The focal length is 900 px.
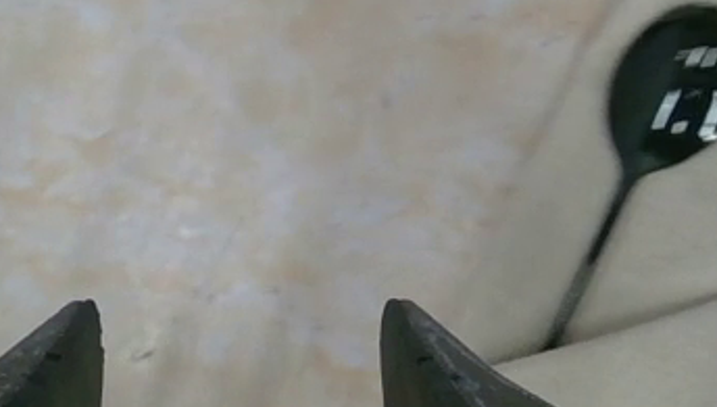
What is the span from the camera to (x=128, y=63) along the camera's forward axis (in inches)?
14.69

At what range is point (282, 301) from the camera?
0.351 metres

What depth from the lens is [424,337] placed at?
125mm

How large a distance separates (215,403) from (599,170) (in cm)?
17.2

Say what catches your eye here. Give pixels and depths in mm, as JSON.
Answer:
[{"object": "black spoon", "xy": [680, 92], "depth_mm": 291}]

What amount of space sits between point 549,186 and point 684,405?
0.082 metres

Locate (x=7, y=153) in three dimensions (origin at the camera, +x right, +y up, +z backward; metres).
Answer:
(-0.158, 0.022, -0.391)

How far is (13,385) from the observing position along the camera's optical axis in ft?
0.329

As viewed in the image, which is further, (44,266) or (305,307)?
(44,266)

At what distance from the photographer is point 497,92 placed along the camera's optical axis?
329mm

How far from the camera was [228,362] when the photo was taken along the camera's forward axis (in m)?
0.358

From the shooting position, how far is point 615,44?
312 mm

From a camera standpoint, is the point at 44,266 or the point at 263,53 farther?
the point at 44,266

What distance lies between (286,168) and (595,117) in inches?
4.55

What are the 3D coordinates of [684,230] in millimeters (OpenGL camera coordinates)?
(104, -9, -303)

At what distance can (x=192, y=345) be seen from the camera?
362 mm

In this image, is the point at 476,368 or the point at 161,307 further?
the point at 161,307

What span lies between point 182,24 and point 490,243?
153 mm
